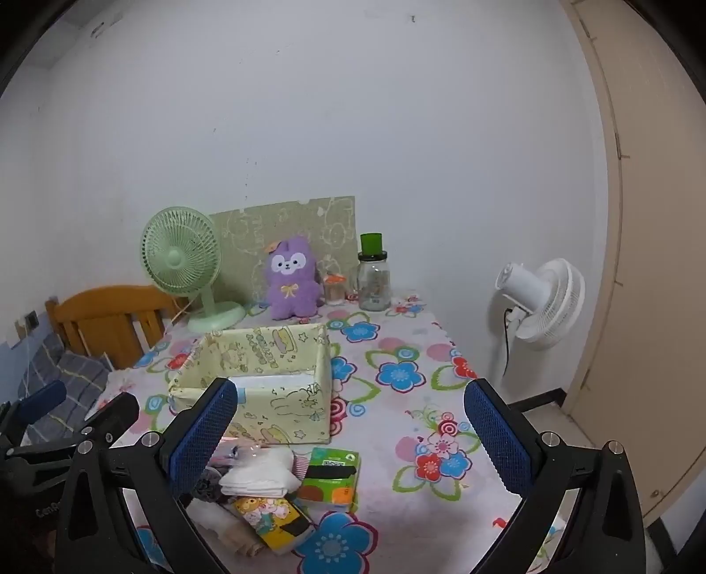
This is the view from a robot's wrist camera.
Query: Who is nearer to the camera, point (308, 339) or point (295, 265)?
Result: point (308, 339)
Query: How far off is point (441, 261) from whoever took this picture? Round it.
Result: 78 cm
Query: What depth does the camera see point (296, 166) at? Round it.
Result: 66 cm
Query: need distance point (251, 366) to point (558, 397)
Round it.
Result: 149 cm
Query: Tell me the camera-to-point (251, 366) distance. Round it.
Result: 42 cm
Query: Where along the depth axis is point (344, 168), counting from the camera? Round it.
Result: 67 cm
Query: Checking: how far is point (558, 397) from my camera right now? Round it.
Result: 108 cm
